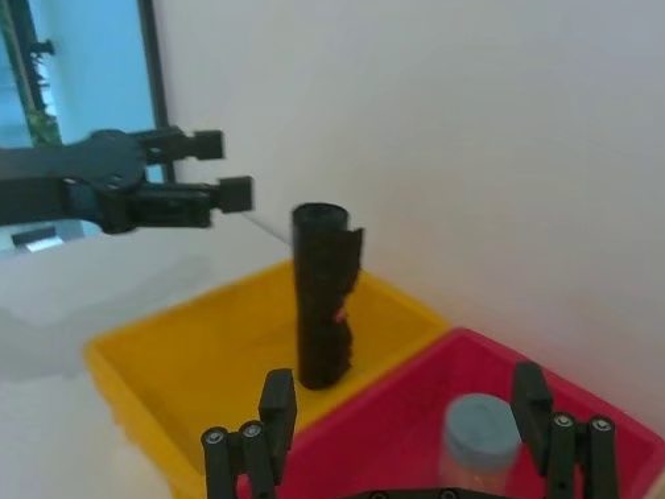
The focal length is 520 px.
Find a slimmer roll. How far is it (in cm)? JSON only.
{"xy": [327, 250], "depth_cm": 37.2}
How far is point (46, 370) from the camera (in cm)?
45.0
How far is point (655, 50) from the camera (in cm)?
31.1
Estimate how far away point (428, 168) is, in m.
0.470
